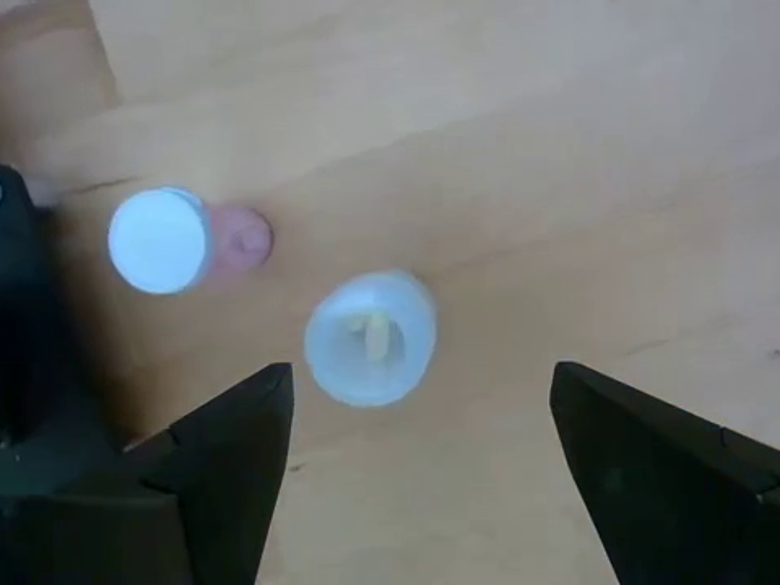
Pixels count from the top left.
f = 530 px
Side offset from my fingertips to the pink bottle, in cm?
left by 5.8
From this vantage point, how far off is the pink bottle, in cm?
13.5
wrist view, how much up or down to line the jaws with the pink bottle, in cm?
up by 2.3
